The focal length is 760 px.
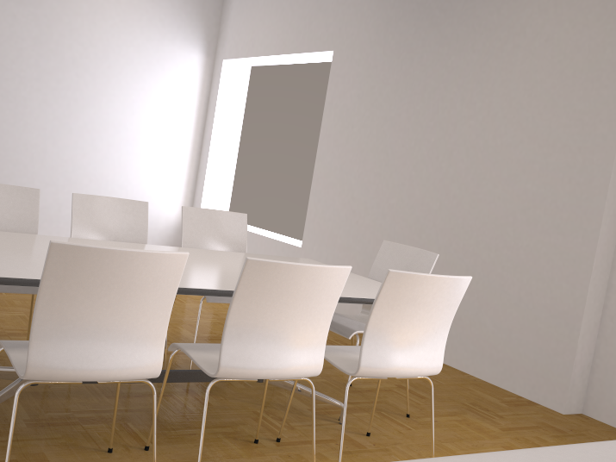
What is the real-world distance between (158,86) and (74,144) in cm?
125

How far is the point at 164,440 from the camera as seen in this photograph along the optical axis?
333 centimetres

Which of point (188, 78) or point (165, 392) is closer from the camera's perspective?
point (165, 392)

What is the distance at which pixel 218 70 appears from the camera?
9385 mm

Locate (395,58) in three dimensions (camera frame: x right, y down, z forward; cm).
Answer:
(75, -149, 663)

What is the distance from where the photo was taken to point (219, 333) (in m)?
5.56

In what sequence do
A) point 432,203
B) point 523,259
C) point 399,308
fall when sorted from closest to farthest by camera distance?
point 399,308
point 523,259
point 432,203

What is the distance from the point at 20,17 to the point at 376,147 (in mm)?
4281

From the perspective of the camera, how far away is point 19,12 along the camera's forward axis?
813cm

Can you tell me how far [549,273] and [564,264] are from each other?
0.43ft

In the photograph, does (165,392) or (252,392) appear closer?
(165,392)

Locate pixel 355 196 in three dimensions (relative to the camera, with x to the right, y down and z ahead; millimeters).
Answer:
(423, -306, 6910)

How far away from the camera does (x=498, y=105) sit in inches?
222

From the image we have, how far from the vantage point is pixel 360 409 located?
429cm

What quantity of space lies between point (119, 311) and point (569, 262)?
3.41 meters

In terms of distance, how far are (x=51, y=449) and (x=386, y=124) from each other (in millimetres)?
4397

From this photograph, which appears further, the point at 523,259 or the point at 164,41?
the point at 164,41

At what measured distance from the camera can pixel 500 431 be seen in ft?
14.2

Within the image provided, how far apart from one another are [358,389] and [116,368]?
242 cm

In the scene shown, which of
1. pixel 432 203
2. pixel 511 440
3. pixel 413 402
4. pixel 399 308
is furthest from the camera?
pixel 432 203

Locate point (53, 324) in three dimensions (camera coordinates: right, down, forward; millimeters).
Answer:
(-818, 301, 2418)

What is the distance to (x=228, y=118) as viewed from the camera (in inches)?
373

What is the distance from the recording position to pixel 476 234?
569 cm
